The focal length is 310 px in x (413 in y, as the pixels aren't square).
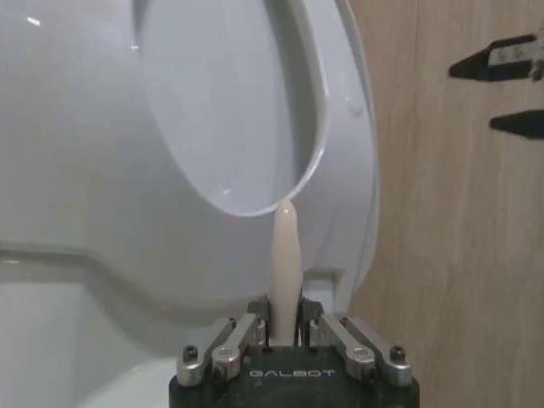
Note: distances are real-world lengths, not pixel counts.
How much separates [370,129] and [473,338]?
0.35m

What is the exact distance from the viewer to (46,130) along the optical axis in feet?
0.55

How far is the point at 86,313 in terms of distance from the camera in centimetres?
21.4

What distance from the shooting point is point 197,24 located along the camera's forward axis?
0.33 meters

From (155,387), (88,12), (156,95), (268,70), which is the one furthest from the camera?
(268,70)

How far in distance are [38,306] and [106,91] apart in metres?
0.11

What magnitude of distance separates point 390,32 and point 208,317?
0.67 meters

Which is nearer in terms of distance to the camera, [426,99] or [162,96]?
[162,96]

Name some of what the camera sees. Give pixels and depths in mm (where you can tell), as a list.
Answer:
- raised seat ring (332, 125)
- toilet lid (222, 86): 337 mm
- toilet brush (284, 266): 181 mm
- tan wall (460, 266): 535 mm

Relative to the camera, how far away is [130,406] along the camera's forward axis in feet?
0.72

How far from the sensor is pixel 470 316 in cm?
51.2

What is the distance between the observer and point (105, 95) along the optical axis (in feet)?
0.60

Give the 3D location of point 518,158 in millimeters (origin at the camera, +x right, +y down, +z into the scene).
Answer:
(395, -54, 491)

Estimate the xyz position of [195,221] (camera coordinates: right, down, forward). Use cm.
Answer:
(-5.9, 1.1, 23.6)

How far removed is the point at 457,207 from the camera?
0.55 m

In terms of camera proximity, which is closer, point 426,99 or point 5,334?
point 5,334

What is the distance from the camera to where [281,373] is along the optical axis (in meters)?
0.12

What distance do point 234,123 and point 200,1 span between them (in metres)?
0.10
